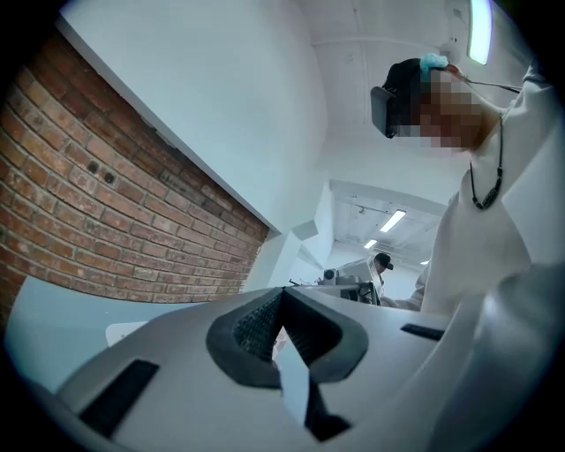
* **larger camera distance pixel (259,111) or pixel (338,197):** Pixel (338,197).
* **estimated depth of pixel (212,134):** 43.4 centimeters.
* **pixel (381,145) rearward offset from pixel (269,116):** 56.4 centimeters.
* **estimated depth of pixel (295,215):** 117.8 centimeters.
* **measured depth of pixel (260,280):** 105.5 centimeters.
